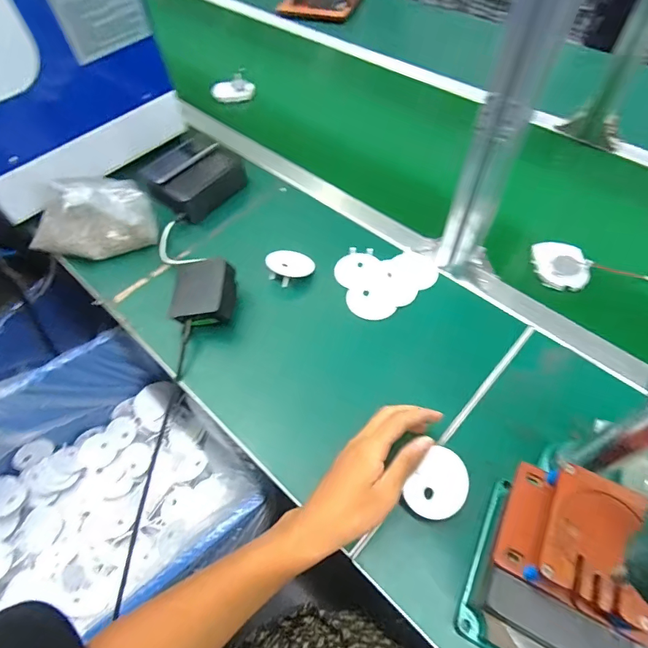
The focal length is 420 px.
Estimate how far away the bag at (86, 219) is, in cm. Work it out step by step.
Edge pixels: (41, 216), (158, 229)
Real size ~ 16.6 cm
Size in the image = sqrt((158 - 41)**2 + (229 - 216)**2) = 118 px
Distance from the camera = focal length * real size / size in the image = 420 * 16.6 / 118 = 59.1 cm
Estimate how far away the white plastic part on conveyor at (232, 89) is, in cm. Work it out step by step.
Edge pixels: (210, 92), (255, 90)
Real size ~ 9.2 cm
Size in the image = sqrt((255 - 210)**2 + (92 - 90)**2) = 45 px
Distance from the camera = focal length * real size / size in the image = 420 * 9.2 / 45 = 85.9 cm
